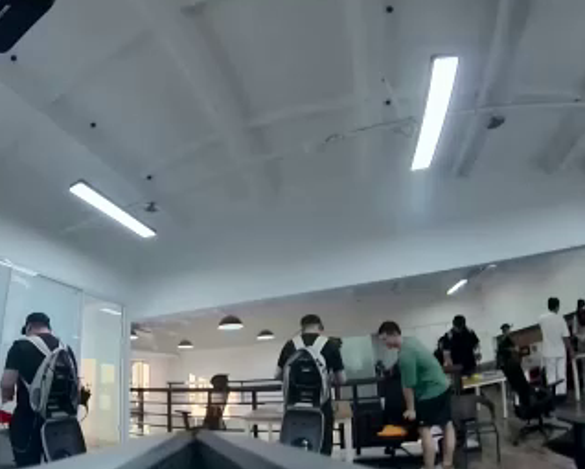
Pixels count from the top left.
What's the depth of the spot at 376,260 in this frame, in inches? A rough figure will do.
I'd estimate 145 inches.

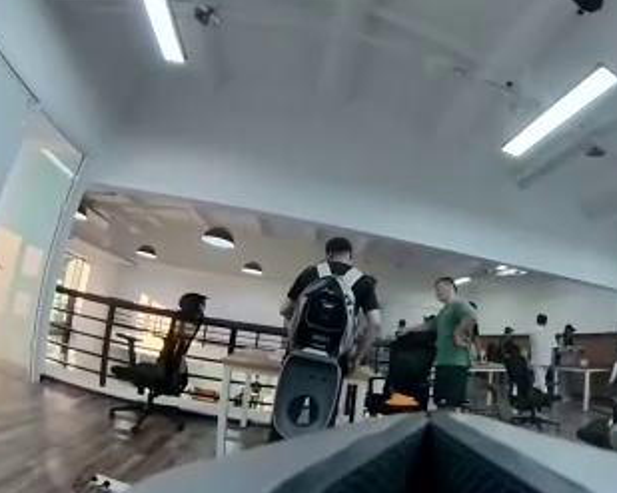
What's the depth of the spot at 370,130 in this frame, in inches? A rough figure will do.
I'd estimate 142 inches.

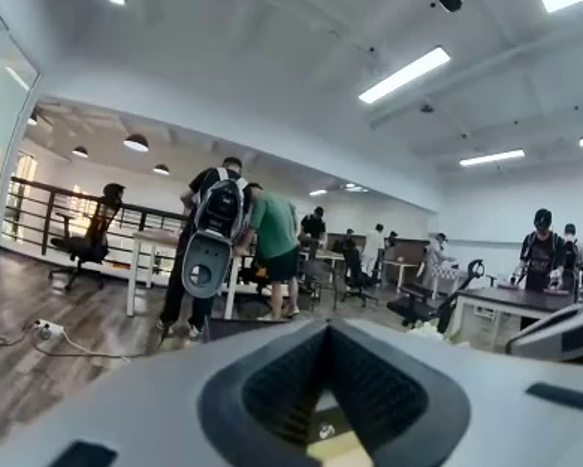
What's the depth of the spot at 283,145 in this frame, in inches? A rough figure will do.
I'd estimate 130 inches.

